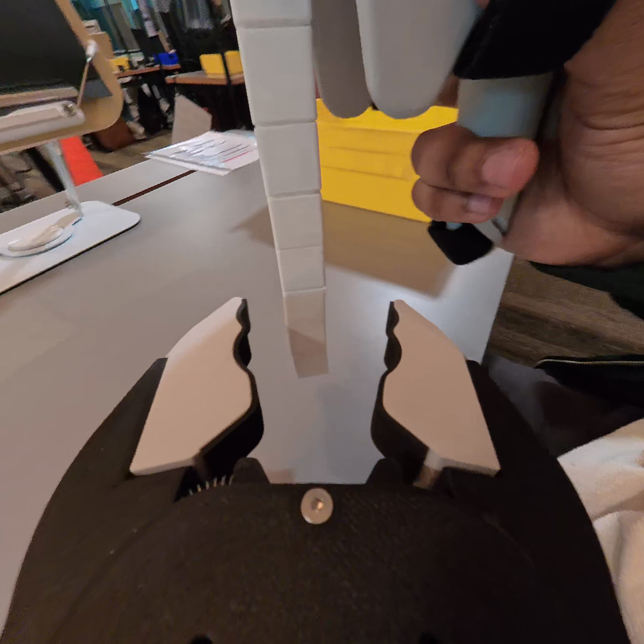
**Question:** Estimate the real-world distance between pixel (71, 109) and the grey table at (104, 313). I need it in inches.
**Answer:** 8.8 inches

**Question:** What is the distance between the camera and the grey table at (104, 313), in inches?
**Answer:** 10.9 inches

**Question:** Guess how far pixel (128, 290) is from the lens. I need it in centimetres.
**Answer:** 30.0 centimetres

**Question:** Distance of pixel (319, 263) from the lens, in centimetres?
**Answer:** 11.2 centimetres

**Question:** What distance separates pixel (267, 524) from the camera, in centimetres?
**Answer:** 4.7 centimetres

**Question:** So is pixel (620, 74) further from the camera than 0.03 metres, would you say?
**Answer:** yep

